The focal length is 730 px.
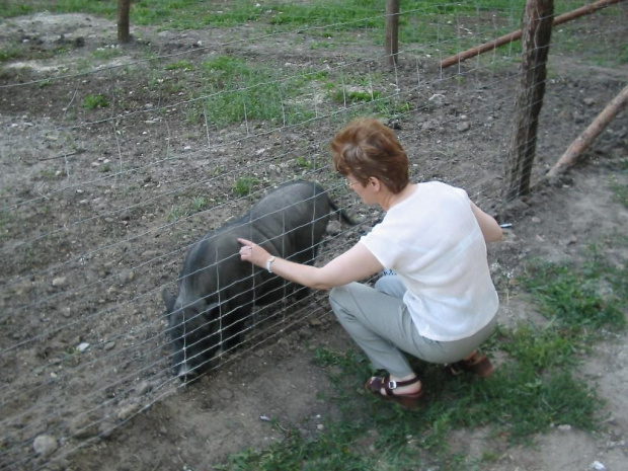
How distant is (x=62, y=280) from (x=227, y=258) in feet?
4.50

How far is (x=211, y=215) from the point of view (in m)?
5.23

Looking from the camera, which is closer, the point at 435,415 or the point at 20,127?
the point at 435,415

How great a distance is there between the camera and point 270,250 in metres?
4.07

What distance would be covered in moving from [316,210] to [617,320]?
1.82 meters

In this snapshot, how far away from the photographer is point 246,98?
6.87 metres

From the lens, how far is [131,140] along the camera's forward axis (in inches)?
256

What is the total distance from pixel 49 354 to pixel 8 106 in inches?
165

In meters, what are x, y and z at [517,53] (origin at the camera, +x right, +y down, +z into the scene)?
(2.37, -2.13, 8.56)

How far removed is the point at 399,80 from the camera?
764 centimetres

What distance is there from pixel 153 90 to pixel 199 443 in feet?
16.3

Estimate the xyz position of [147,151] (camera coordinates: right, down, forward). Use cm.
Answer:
(-142, -72, 628)

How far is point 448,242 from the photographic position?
299cm

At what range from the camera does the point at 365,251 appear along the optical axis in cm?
296

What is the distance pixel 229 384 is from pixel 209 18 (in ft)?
24.6

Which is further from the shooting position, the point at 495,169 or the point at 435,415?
the point at 495,169

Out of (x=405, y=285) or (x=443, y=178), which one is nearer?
(x=405, y=285)

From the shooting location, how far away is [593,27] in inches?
378

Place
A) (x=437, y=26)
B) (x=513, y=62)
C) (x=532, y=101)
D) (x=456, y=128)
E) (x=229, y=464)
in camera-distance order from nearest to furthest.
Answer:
(x=229, y=464) < (x=532, y=101) < (x=456, y=128) < (x=513, y=62) < (x=437, y=26)

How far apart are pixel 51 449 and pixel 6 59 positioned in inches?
265

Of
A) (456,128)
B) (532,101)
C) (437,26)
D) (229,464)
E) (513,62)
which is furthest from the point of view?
(437,26)

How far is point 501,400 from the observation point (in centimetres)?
348

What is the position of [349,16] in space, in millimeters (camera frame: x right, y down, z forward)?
(481, -2925, 9812)
